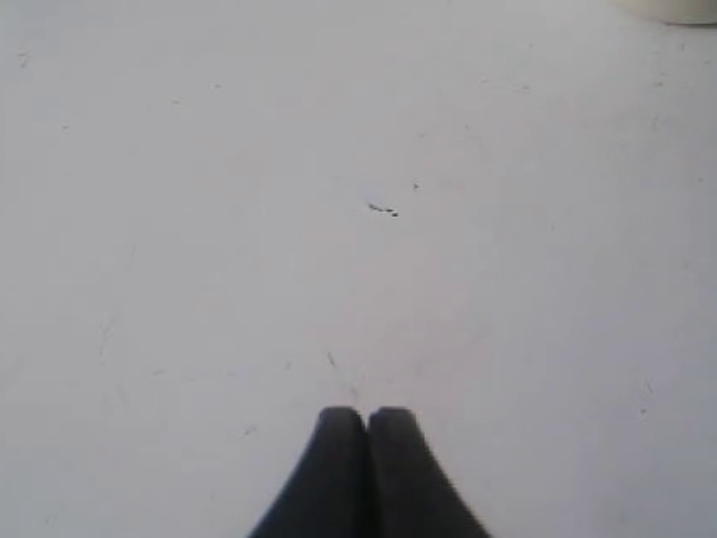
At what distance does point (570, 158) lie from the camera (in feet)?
1.054

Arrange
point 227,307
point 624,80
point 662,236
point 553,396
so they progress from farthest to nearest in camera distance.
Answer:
point 624,80 → point 227,307 → point 662,236 → point 553,396

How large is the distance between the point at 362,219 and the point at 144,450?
0.118 m

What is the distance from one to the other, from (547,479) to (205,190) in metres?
0.192

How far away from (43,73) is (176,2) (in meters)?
0.083

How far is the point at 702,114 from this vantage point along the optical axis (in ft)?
1.055

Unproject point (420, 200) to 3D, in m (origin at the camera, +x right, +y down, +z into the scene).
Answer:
(0.024, -0.027, 0.324)

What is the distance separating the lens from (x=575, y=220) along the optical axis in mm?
301

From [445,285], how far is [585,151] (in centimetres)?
8.2

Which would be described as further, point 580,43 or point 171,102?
point 171,102

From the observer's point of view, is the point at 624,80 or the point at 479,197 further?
the point at 624,80

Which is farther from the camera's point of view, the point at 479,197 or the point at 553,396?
the point at 479,197

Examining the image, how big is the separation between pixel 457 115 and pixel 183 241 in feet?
0.415

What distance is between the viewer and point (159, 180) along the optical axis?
1.209 ft

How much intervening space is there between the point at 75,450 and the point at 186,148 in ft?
0.500

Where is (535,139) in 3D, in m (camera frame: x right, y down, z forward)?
(0.071, -0.052, 0.332)

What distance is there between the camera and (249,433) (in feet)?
0.890

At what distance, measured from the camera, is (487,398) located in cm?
26.0

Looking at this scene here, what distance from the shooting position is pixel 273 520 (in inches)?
3.42

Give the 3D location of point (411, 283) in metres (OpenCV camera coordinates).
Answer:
(0.019, 0.005, 0.298)

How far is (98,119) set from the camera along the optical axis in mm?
409

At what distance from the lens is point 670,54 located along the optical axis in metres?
0.348

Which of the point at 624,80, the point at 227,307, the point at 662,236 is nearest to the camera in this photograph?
the point at 662,236
